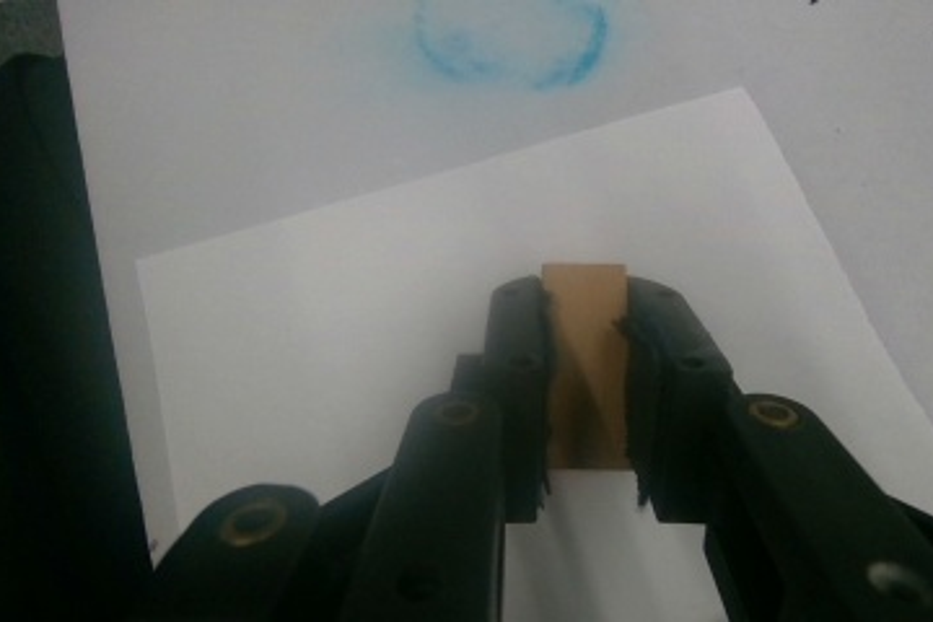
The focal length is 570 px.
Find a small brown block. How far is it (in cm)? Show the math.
Position in the image: (584, 371)
Endpoints: (585, 265), (588, 467)
Apparent span = √((588 − 585)² + (467 − 265)²) = 202 px
Physical span ≈ 3.4 cm
Distance = focal length × physical span / apparent span = 570 × 3.4 / 202 = 9.6 cm
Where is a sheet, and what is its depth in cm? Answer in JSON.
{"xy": [377, 322], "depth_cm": 11.8}
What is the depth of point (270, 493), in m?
0.062
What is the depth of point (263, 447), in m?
0.110
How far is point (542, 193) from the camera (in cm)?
12.8
